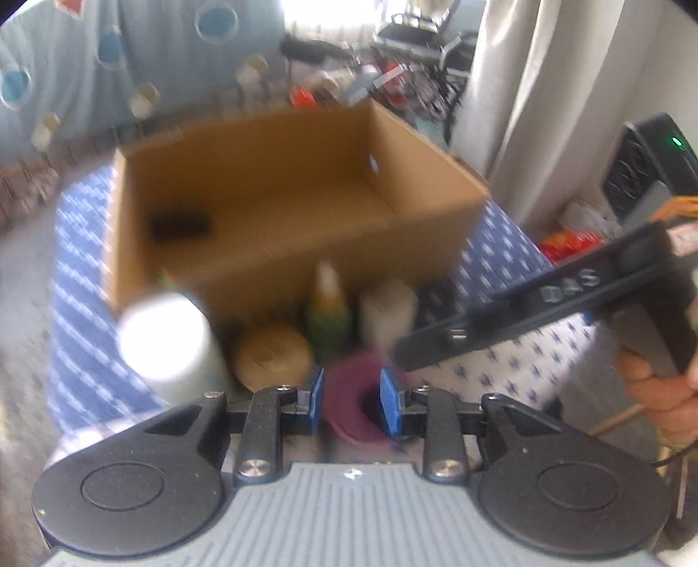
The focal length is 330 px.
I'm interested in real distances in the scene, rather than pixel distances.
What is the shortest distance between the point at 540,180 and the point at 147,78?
1901 millimetres

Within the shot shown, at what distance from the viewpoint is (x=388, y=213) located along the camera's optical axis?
1.372 feet

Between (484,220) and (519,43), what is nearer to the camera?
(484,220)

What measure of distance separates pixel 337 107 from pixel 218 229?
212 mm

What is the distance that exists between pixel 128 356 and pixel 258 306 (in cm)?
10.8

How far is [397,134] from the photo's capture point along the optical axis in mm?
367

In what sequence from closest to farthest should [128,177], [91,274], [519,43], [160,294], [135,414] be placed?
[160,294], [135,414], [128,177], [91,274], [519,43]

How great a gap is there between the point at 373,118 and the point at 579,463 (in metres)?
0.440

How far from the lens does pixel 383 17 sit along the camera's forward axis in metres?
1.486

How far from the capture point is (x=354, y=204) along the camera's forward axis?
1.375 feet

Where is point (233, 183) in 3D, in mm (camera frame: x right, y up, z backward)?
(-149, 143, -374)

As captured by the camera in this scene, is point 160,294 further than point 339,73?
No

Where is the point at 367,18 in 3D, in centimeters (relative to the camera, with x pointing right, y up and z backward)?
(9.6, 173.0, -147.5)

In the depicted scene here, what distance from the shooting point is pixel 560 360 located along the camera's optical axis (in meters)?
0.310

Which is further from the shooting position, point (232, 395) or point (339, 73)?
point (339, 73)

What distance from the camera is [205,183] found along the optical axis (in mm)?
352

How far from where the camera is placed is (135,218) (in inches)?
10.16

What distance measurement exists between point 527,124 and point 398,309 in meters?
1.097

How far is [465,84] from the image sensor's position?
115.9 centimetres

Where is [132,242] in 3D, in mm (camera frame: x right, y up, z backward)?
(-190, 47, -232)

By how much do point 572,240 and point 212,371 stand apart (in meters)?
1.353

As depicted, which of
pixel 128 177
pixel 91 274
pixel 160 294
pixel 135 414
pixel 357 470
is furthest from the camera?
pixel 91 274

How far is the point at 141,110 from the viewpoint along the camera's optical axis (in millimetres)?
1246
